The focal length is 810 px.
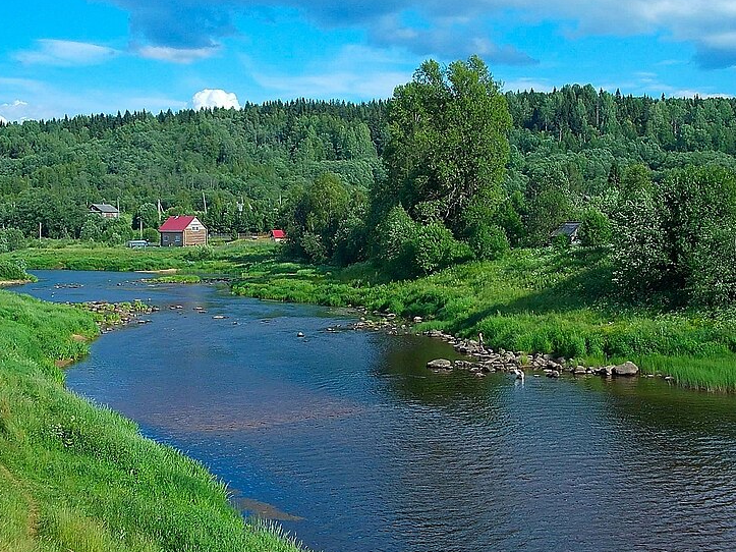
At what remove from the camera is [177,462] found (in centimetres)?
1760

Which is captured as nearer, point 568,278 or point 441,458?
point 441,458

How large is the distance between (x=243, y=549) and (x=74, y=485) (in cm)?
376

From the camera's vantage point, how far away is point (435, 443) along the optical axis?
21.5m

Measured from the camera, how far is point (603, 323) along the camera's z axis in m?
33.3

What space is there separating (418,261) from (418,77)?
16995mm

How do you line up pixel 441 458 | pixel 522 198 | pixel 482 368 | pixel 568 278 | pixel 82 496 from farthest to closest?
pixel 522 198, pixel 568 278, pixel 482 368, pixel 441 458, pixel 82 496

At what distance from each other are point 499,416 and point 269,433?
6878mm

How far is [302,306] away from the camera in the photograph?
175ft

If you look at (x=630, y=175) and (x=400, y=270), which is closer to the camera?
(x=400, y=270)

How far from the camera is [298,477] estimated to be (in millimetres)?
18904

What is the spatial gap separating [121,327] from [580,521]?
3202cm

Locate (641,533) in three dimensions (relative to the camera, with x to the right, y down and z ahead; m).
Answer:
(5.32, 4.99, 15.56)

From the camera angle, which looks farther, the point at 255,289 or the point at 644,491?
the point at 255,289

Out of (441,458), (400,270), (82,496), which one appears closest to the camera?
(82,496)

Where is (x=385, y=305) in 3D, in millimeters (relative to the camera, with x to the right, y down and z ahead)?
(1062, 1775, 49350)

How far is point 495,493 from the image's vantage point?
17713 mm

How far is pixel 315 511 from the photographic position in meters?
16.8

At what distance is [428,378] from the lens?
97.2 feet

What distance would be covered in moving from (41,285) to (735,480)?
61.7m

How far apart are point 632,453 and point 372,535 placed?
27.3 ft

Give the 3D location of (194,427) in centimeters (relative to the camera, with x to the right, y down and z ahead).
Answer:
(-497, 435, 2325)

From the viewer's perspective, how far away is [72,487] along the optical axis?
14.2 m
